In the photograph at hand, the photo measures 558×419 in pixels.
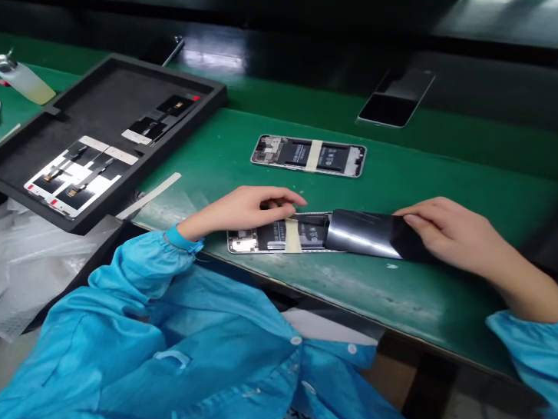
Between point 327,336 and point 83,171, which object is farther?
point 327,336

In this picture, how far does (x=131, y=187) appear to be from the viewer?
13.90 inches

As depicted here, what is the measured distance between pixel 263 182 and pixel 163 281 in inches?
10.31

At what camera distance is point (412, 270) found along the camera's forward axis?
381 millimetres

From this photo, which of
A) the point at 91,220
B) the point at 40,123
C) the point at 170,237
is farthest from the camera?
the point at 40,123

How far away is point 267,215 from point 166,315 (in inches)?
13.89

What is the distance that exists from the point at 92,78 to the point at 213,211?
51.2 centimetres

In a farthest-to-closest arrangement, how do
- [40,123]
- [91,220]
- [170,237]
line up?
[40,123] → [91,220] → [170,237]

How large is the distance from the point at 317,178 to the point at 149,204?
0.279 metres

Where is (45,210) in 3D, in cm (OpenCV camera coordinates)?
(-36.8, 0.1, 29.6)

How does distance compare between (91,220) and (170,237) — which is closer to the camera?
(170,237)

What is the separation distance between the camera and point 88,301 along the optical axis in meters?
0.229

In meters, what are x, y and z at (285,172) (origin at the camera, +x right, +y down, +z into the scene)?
(0.007, -0.078, 0.410)

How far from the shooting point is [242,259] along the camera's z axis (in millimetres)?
345

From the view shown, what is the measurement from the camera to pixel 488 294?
0.386 metres

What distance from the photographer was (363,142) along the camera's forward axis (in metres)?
0.459

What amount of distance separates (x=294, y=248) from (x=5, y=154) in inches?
22.57

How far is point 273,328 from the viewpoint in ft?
1.427

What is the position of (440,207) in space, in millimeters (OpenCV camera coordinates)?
(187, -1, 364)

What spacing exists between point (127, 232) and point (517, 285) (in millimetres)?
489

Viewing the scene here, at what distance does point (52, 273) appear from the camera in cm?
39.9

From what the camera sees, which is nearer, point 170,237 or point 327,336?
point 170,237

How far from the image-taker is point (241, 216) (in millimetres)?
281
